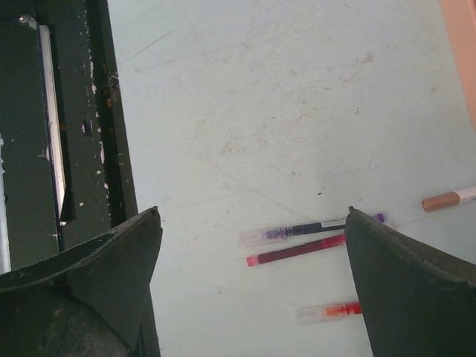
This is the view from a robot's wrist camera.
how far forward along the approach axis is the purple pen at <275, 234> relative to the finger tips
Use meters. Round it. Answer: Close to 0.07 meters.
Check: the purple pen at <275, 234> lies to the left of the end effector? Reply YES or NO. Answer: NO.
